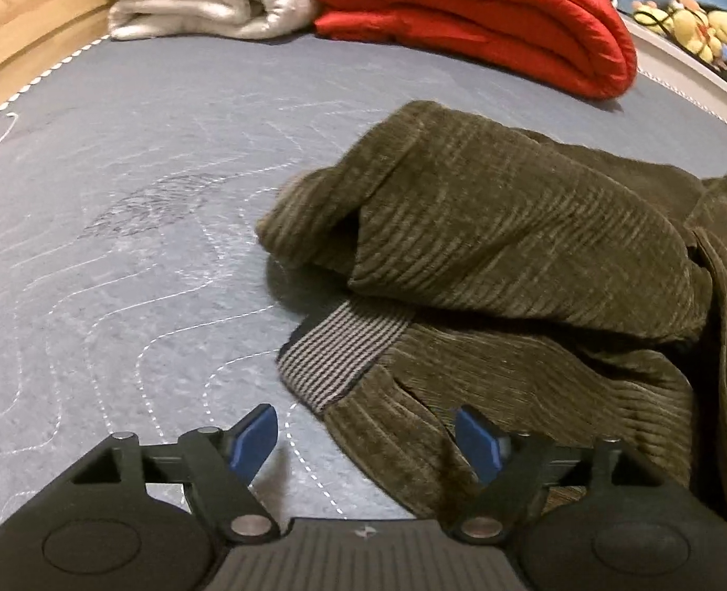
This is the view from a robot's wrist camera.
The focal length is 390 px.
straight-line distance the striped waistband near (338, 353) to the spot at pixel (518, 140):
6.6 inches
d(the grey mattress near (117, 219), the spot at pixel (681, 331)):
18.3 inches
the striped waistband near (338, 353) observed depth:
8.3 inches
